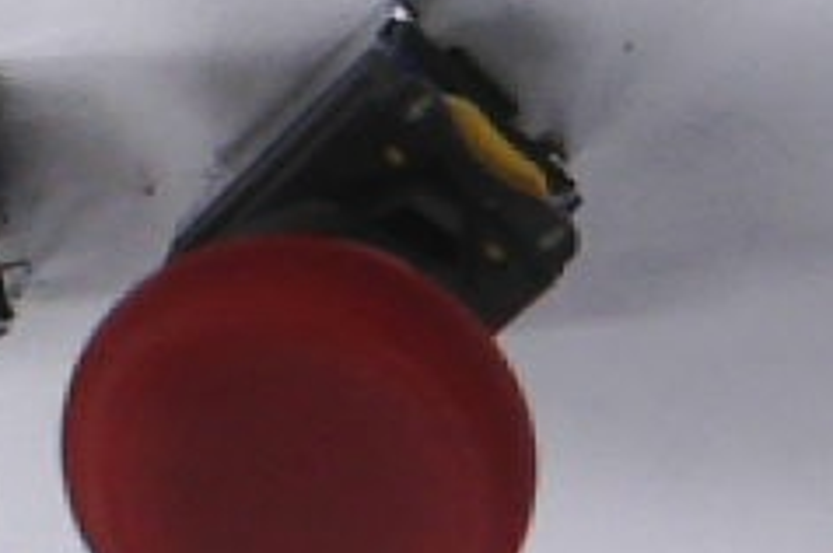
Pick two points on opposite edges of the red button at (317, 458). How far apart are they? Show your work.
Actual size: about 3.7 cm
Opposite edges: (68, 458), (533, 458)
Apparent size = 533 - 68 = 465 px
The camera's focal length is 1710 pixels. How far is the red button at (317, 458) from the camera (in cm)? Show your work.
Distance from the camera = focal length * actual size / apparent size = 1710 * 3.7 / 465 = 13.6 cm
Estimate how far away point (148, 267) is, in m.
0.214
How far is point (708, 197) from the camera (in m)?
0.204
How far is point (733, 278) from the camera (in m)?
0.207
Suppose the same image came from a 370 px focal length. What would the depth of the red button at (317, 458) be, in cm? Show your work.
Distance from the camera = focal length * actual size / apparent size = 370 * 3.7 / 465 = 2.9 cm
